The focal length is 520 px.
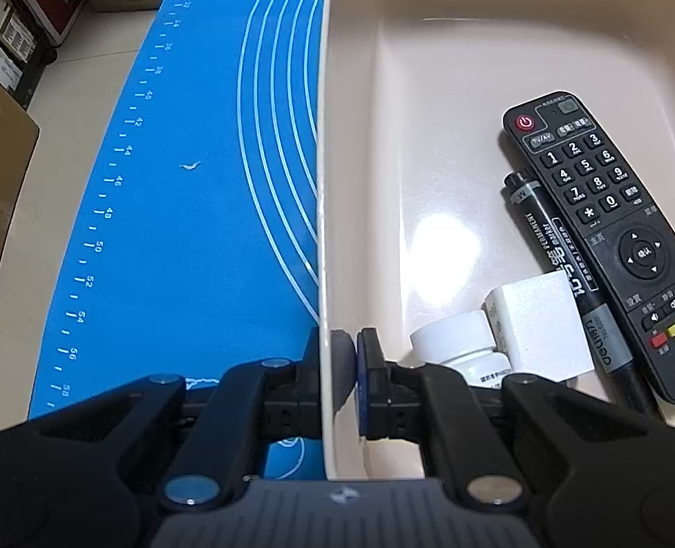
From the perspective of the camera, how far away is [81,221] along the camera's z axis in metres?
0.268

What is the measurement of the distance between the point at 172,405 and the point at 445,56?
0.262 metres

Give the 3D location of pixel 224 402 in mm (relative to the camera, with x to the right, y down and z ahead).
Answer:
(-20, 24, 91)

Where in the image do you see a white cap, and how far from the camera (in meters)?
(456, 347), 0.195 meters

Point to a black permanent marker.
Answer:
(573, 267)

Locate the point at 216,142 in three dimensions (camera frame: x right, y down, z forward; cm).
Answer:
(-6.8, -7.2, 27.7)

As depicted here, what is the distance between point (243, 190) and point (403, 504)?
226mm

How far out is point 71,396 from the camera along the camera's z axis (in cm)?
23.7

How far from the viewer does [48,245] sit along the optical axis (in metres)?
0.793

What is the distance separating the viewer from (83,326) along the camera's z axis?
0.249 meters

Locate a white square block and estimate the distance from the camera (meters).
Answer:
(539, 326), 0.204 meters

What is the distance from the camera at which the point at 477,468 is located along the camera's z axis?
0.067 m

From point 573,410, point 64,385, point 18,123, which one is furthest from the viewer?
point 18,123

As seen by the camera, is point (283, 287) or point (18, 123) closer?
point (283, 287)

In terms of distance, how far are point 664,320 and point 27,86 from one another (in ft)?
3.707

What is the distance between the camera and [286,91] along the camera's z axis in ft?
0.937

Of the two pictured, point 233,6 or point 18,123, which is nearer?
point 233,6

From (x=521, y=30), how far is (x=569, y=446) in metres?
0.288

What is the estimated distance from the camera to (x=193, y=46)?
302 millimetres

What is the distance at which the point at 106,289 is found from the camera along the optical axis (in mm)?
254
